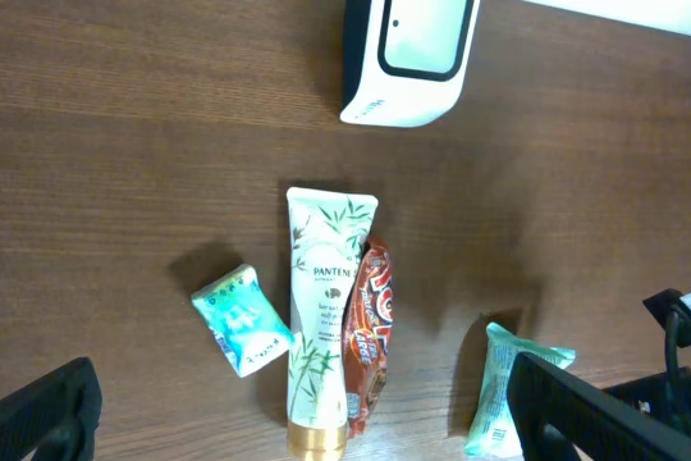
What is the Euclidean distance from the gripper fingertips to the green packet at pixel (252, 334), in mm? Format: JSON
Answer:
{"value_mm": 223}
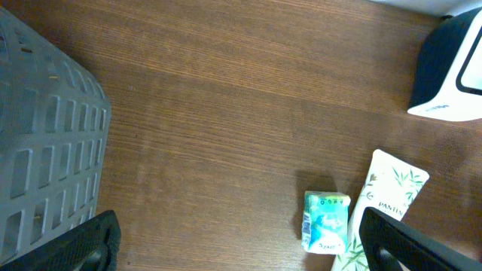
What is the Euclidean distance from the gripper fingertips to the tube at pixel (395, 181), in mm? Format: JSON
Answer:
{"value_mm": 293}
